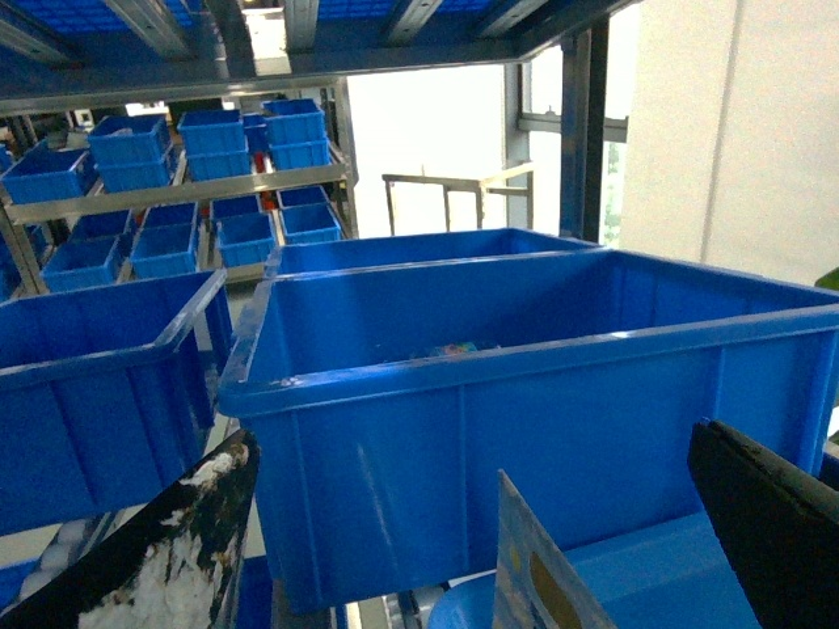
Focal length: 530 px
- the blue bin @ <624, 347> forward distance from tips along the tool axis (m): 0.217
